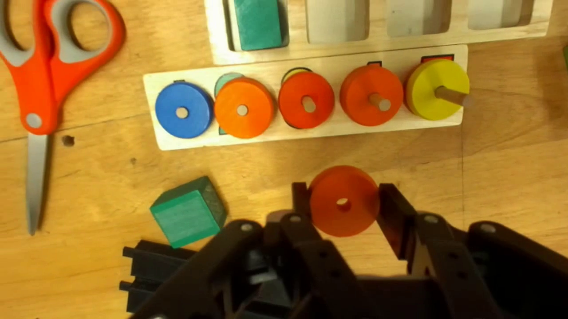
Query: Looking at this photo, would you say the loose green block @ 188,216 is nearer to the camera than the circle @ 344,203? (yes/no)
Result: no
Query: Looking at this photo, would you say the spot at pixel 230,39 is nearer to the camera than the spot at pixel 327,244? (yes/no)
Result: no
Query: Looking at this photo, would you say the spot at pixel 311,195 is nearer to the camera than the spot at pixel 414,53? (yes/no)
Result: yes
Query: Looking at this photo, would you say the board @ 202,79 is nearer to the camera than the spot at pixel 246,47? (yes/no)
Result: no
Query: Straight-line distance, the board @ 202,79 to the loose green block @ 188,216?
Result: 97mm
